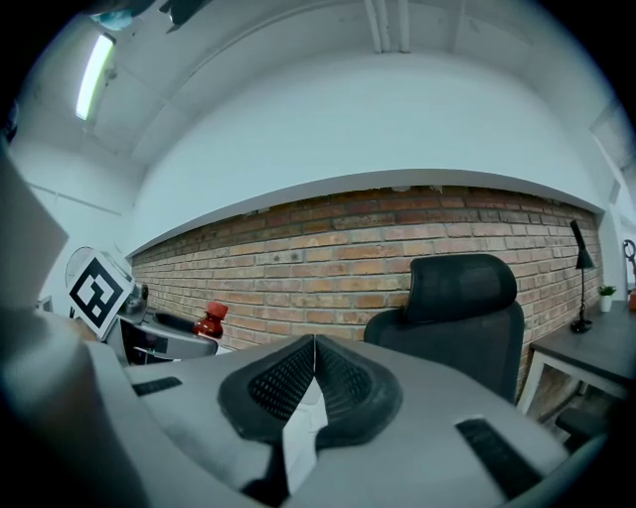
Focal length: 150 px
> Is the spot at x=282, y=182 set back farther from the camera than the spot at x=198, y=313? (yes/no)
no
> How far does the spot at x=420, y=153 lie from the point of view of this shot?
35.9 centimetres
> Going by depth from the camera, is the spot at x=233, y=226 the nearer one relative to the spot at x=290, y=154? (yes/no)
no
> Give me the range from the camera to the spot at x=305, y=278.
55.6 centimetres
> From the camera, how far is the spot at x=370, y=300?
47.9 centimetres
> Find the distance between the spot at x=290, y=154 and the spot at x=233, y=226.
45.9 centimetres
> Work out how far the spot at x=370, y=300 is from the spot at x=282, y=182.
49.9 centimetres
